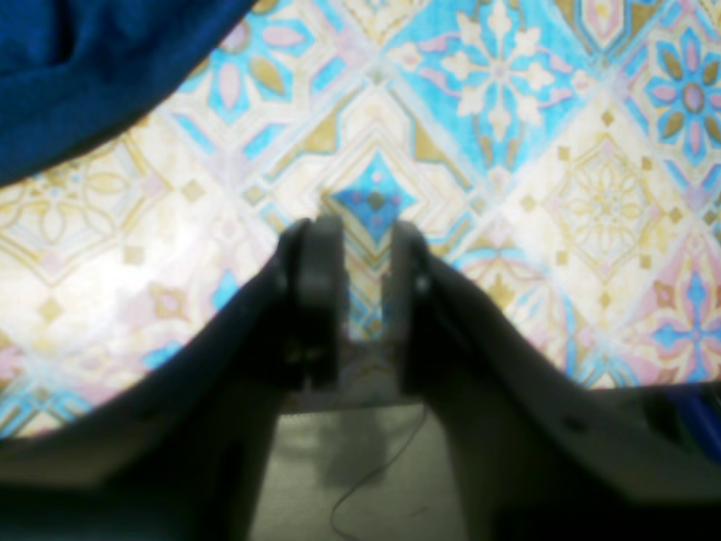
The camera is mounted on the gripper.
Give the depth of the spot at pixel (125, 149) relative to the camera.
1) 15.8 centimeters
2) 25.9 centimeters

1) 15.8 centimeters

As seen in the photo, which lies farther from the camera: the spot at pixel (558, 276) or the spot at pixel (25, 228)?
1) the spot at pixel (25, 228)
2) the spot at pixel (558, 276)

2) the spot at pixel (558, 276)

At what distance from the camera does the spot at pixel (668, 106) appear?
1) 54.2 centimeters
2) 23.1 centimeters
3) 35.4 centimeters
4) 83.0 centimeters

2) 23.1 centimeters

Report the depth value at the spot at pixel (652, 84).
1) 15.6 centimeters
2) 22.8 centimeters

2) 22.8 centimeters

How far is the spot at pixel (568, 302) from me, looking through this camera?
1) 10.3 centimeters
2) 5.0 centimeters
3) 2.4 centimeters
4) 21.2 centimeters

4) 21.2 centimeters

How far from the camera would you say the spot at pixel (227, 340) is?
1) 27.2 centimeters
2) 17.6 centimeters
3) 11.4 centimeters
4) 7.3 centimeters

4) 7.3 centimeters

